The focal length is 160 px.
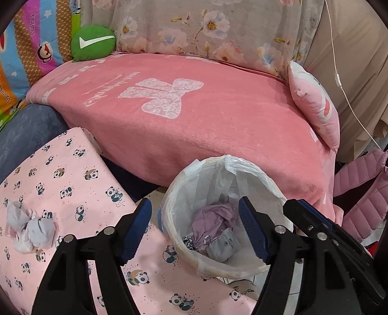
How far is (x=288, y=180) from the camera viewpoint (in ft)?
1.063

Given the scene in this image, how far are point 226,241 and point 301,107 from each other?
0.564m

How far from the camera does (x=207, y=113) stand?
1.324 feet

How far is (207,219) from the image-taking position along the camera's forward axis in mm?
422

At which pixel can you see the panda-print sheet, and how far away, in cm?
(74, 175), 26.7 cm

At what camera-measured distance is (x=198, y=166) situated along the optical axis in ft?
1.008

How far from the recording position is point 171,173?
42.4cm

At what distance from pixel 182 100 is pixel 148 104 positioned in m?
0.098

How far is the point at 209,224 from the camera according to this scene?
1.362ft

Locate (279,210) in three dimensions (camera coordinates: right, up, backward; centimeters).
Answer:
(18.6, -11.4, -28.5)

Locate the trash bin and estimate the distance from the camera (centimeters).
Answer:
(184, 177), 28.8 centimeters

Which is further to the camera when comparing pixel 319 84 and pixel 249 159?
pixel 319 84

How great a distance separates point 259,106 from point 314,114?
0.837 feet

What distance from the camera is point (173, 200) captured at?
25.7 centimetres

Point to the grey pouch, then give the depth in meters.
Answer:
(223, 247), 0.361 meters

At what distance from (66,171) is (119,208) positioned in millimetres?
176

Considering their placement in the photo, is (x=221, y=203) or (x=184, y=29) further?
(x=184, y=29)

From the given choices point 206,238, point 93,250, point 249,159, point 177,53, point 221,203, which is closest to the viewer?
point 93,250

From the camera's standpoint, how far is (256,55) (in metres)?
0.657

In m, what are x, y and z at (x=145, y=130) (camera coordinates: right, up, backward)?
(-0.118, 0.066, -0.359)
